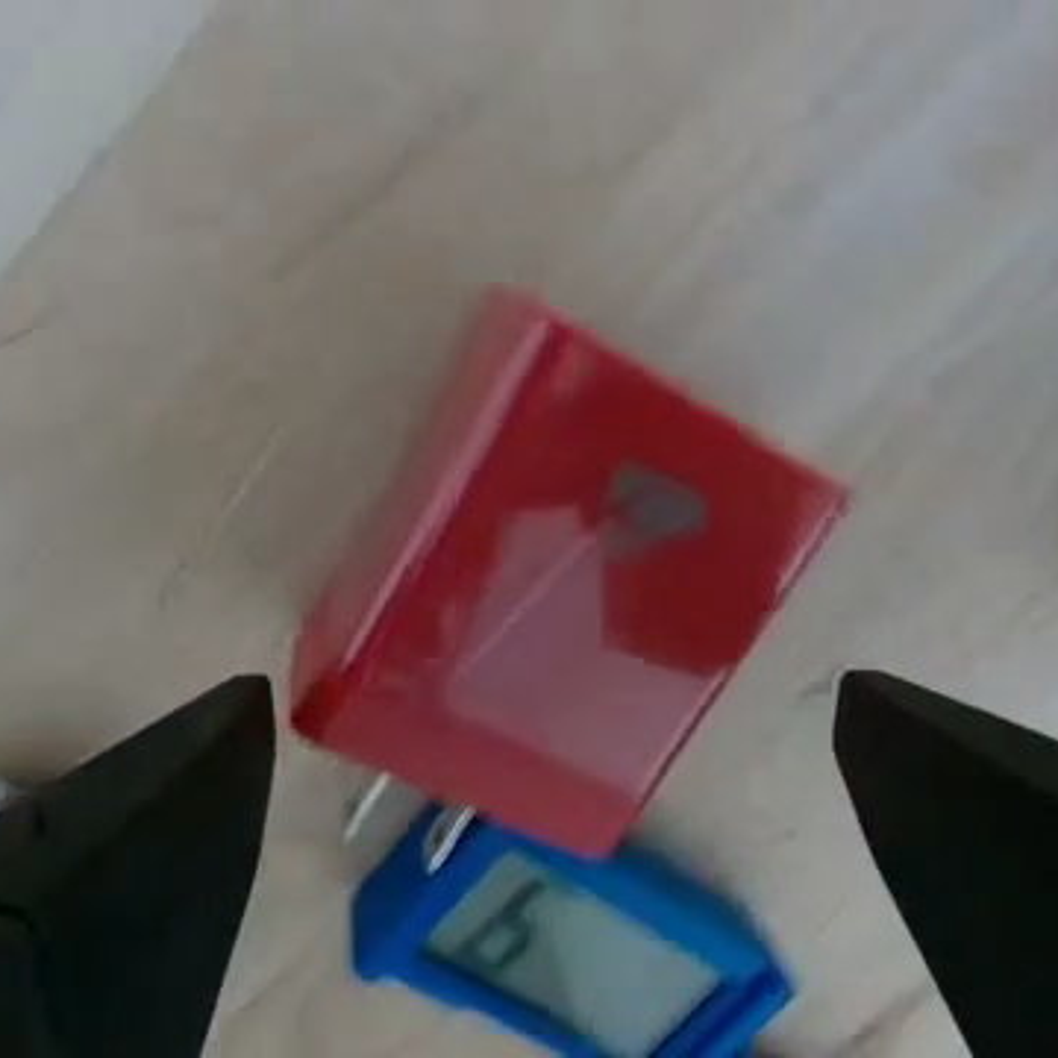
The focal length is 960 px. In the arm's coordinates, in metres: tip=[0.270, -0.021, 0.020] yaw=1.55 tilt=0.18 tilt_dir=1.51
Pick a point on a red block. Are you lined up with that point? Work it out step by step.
Red block: at (556, 589)
Going straight down, the gripper lands at: (551, 704)
Gap right in the image ≈ 0.000 m
Gap up in the image ≈ 0.015 m
Image right, in the arm's axes = (cos(yaw), sin(yaw)) = (cos(1.55), sin(1.55)) = (0.021, 1.000)
Image up, in the arm's axes = (-sin(yaw), cos(yaw)) = (-1.000, 0.021)
Move = gap right × image right + gap up × image up = 0.000 × (0.021, 1.000) + 0.015 × (-1.000, 0.021) = (-0.015, 0.000) m
Goal = tip + move = (0.270, -0.021) + (-0.015, 0.000) = (0.255, -0.021) m
Distance to move = √((-0.015)² + 0.000²) = 0.015 m
Lined up (within 0.02 m)? 0.015 < 0.02, so yes
